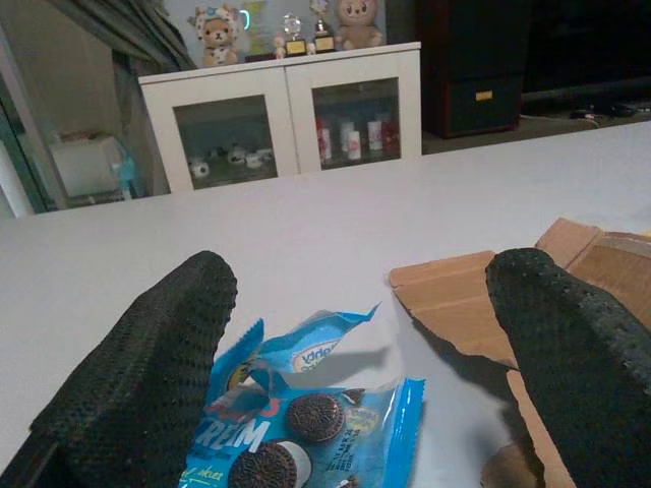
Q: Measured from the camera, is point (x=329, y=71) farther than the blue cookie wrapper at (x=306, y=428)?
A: Yes
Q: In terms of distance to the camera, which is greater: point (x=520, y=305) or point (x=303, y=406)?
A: Point (x=303, y=406)
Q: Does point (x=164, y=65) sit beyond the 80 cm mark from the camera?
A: Yes
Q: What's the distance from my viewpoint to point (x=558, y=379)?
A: 7.3 cm
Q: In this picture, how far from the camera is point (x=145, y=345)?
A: 6.4 cm
